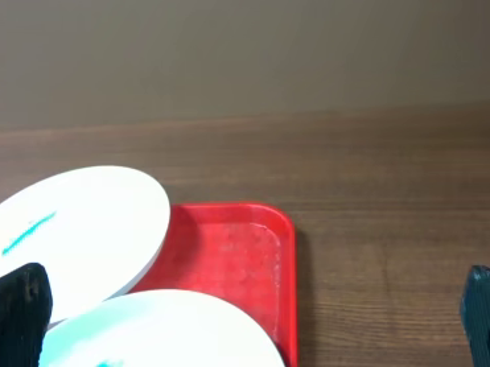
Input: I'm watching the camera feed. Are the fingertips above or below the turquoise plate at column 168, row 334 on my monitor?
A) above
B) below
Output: A)
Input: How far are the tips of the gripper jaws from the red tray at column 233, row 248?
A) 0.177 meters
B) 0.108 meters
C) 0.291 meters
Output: C)
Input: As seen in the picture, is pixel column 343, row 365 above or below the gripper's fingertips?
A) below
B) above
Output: A)
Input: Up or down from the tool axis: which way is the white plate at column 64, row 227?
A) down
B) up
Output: A)
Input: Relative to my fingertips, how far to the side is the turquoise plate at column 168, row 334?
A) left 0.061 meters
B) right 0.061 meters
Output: A)
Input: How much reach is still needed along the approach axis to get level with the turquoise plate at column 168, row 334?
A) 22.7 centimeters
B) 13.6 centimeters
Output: B)
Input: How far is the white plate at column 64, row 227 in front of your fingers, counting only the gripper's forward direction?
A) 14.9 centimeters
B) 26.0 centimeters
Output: B)
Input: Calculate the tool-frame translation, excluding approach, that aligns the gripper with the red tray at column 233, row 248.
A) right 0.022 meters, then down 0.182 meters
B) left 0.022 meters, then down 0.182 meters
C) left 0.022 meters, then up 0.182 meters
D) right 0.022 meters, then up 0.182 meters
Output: B)
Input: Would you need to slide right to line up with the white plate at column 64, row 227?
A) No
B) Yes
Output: A)
